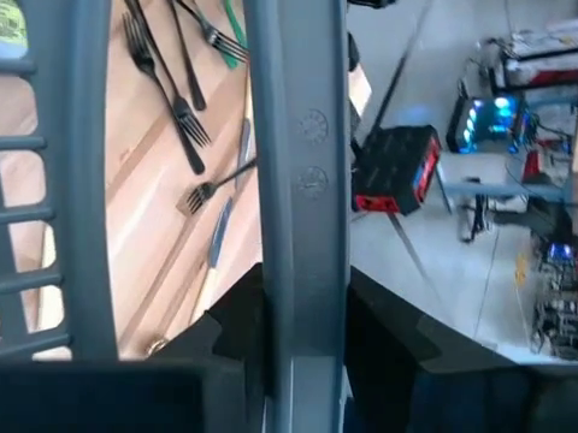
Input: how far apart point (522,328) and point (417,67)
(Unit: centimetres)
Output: ~413.9 cm
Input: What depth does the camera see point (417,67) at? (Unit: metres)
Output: Point (417,67) sits about 2.948 m away.
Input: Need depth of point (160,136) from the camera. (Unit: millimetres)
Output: Point (160,136) sits about 475 mm away.
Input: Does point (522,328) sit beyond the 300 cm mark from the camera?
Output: Yes.
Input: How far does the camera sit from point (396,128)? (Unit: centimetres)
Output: The depth is 232.2 cm.
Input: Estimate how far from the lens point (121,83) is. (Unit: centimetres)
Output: Its depth is about 43.1 cm.
